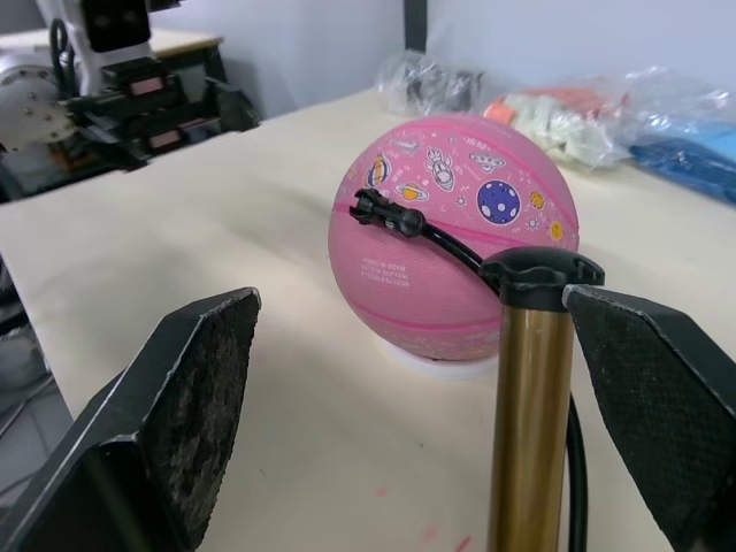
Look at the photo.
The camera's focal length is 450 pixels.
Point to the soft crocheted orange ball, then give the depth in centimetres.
No soft crocheted orange ball visible

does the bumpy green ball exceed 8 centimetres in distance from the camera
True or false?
No bumpy green ball in view

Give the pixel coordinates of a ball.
[431, 284]

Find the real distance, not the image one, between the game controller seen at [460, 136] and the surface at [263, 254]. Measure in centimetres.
Not in this picture

